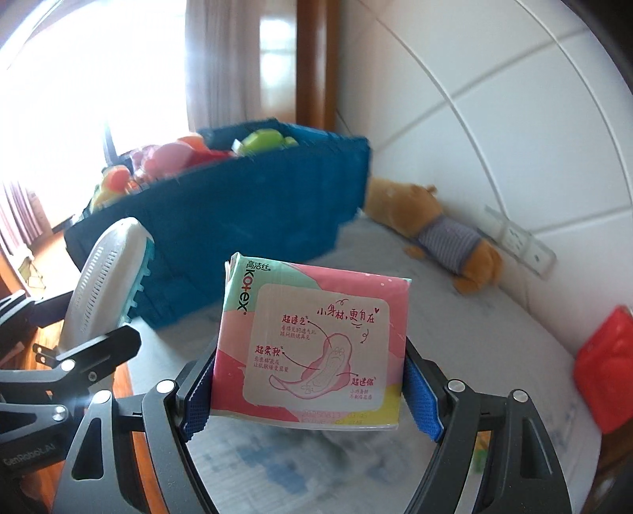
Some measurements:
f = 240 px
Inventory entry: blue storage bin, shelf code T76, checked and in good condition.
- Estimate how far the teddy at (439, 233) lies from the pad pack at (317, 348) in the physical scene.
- The distance is about 590 millimeters.
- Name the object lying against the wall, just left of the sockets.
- It is a brown stuffed animal wearing a striped top.
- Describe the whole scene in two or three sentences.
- A black gripper with blue pads holds a pink, green and yellow Kotex pack above a pale, round-edged surface. Behind it are a blue bin of colourful items, a brown stuffed animal in a striped top and a white brush-like object with teal bristles. A bright window with curtains is at the left, and a white wall with sockets is at the right.
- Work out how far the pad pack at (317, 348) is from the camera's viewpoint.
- It's roughly 86 millimeters from the lens.
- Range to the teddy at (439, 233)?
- The depth is 561 millimeters.
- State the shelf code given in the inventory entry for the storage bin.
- The shelf code is T76.
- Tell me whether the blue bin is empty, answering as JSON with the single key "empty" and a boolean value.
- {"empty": false}
